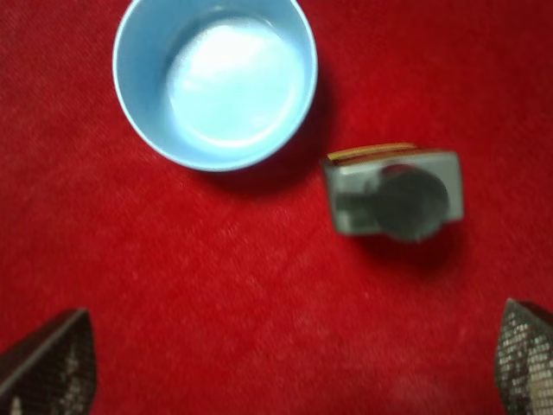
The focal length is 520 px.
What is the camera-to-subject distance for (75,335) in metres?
0.12

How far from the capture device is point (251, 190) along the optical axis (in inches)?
13.87

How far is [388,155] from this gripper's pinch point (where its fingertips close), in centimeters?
16.4

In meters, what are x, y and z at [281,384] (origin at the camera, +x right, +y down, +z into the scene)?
(0.002, 0.124, 0.371)

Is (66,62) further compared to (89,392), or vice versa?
(66,62)

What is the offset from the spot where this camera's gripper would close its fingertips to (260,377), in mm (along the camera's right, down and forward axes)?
(-15, 89, 251)

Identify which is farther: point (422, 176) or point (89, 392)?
point (422, 176)

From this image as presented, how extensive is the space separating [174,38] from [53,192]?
13.3 cm

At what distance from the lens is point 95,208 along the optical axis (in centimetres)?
36.0

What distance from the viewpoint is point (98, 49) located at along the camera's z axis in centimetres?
34.5

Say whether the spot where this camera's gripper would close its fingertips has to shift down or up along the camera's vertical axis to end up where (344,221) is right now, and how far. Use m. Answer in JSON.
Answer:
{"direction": "up", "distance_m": 0.023}

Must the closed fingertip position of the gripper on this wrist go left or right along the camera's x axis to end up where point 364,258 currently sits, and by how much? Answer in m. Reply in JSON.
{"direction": "right", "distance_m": 0.055}

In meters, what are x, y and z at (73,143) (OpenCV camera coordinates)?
(-0.137, -0.043, 0.354)

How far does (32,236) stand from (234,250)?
0.14 m

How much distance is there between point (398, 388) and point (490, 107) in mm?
197

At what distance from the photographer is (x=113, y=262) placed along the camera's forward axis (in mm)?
365

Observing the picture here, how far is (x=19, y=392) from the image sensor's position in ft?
0.31

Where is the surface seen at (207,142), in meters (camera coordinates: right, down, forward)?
(-0.046, -0.043, 0.343)

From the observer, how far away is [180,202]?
1.169ft

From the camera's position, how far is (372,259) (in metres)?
0.35

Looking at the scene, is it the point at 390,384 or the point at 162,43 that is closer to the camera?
the point at 162,43

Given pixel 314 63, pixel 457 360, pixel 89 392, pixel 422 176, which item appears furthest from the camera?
pixel 457 360

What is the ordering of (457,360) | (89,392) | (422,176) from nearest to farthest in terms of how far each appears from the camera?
(89,392) → (422,176) → (457,360)

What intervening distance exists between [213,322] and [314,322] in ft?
0.23

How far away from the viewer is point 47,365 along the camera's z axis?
0.342 feet

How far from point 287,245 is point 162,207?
8.8 centimetres

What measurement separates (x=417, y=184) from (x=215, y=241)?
0.591ft
